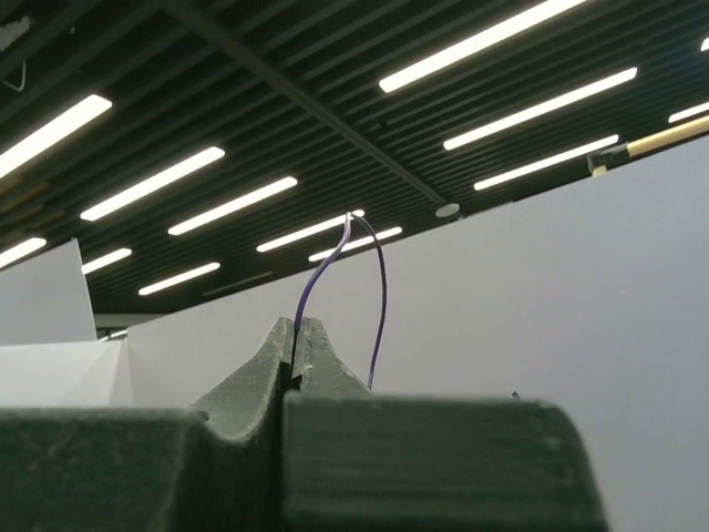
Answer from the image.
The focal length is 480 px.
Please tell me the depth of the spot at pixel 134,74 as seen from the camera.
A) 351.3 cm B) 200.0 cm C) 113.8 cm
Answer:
B
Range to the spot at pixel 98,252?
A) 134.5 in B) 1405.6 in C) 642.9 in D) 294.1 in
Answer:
A
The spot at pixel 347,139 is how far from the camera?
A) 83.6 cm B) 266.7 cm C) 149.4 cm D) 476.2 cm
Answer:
B
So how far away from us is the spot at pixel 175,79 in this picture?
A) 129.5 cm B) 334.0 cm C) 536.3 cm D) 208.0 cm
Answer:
D
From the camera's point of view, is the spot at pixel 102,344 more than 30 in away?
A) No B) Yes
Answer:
B
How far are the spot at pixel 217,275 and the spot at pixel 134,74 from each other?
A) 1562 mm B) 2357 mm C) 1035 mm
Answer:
B
